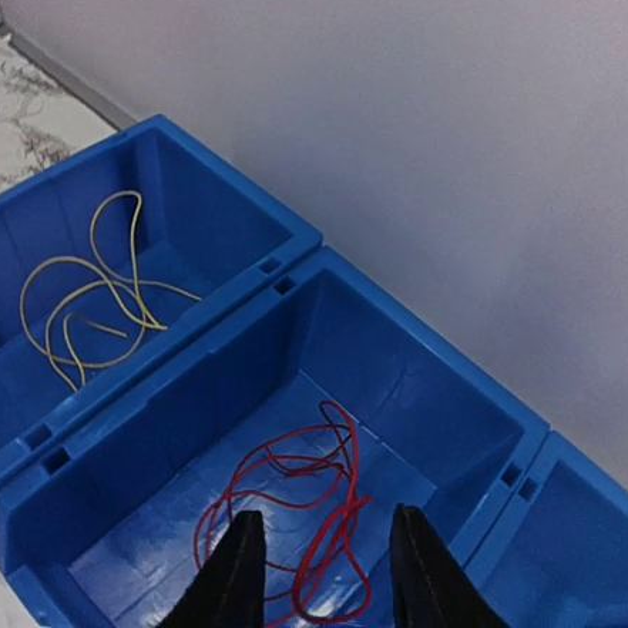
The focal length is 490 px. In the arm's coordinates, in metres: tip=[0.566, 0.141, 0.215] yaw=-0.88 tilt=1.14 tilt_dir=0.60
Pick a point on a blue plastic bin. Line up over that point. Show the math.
Blue plastic bin: at (97, 520)
Where the gripper would land: (261, 585)
Offset right in the picture ≈ -0.092 m
Offset up in the picture ≈ 0.024 m
Picture right, in the arm's axes = (cos(yaw), sin(yaw)) = (cos(-0.88), sin(-0.88)) = (0.637, -0.771)
Picture up, in the arm's axes = (-sin(yaw), cos(yaw)) = (0.771, 0.637)
Move = offset right × picture right + offset up × picture up = -0.092 × (0.637, -0.771) + 0.024 × (0.771, 0.637) = (-0.040, 0.086) m
Target = tip + move = (0.566, 0.141) + (-0.040, 0.086) = (0.526, 0.227) m
Length of the move = √((-0.040)² + 0.086²) = 0.095 m
Lined up already (within 0.02 m)? 0.095 ≥ 0.02, so no
